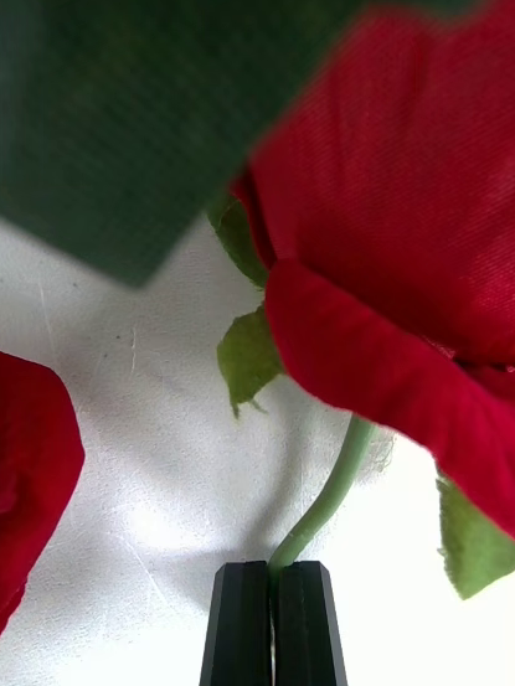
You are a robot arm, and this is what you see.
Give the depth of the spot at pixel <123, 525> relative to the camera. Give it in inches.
3.8 inches
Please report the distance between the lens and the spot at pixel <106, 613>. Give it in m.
0.099 metres
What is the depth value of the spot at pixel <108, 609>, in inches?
3.9 inches
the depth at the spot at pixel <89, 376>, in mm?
93 millimetres
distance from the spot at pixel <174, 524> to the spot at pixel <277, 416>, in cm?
3.0 centimetres
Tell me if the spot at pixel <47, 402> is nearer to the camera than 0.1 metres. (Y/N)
Y
